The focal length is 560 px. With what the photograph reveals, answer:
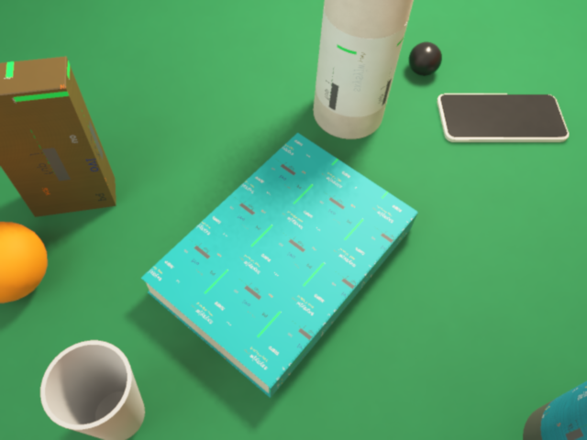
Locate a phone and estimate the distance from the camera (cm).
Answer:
(502, 118), 70.5 cm

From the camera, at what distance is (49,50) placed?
2.448 feet

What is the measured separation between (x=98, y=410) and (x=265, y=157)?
327 mm

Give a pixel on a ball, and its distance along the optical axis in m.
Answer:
[425, 59], 0.716 m

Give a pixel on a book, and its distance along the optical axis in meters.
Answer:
(280, 260), 0.559 meters

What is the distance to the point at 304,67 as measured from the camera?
74.9cm

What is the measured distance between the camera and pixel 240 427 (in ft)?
1.674

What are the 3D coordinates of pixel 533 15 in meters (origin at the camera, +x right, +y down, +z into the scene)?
(0.350, -0.300, 0.823)

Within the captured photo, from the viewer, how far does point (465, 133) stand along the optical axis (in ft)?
2.265

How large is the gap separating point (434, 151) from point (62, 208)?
0.433 metres

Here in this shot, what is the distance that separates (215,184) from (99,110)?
185 mm

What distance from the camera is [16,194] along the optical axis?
629mm

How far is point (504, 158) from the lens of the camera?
683mm

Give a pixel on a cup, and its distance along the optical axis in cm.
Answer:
[93, 391], 49.3 cm

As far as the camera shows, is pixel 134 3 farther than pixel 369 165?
Yes

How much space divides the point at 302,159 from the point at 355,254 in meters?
0.128

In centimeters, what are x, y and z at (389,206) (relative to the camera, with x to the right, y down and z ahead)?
(10.2, -1.4, 59.8)

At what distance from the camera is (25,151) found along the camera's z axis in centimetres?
52.4

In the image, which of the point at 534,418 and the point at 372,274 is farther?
the point at 372,274

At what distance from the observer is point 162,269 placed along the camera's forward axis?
550 millimetres

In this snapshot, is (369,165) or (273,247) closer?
(273,247)
